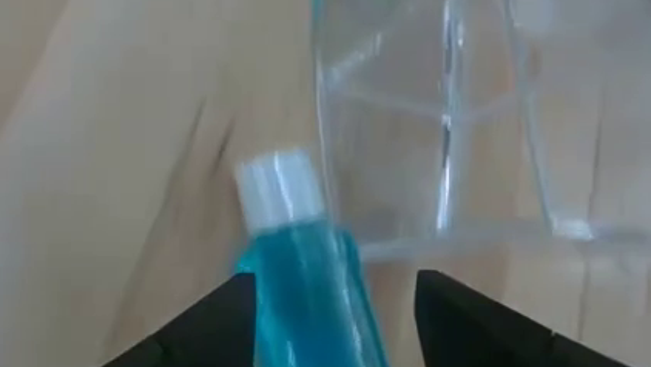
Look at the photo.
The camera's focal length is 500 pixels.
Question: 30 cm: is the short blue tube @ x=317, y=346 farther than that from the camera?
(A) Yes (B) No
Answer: B

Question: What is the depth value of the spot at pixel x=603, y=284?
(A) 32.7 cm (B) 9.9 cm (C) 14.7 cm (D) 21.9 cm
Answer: D

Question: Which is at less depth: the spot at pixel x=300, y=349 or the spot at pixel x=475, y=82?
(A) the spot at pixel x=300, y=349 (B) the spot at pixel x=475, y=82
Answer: A

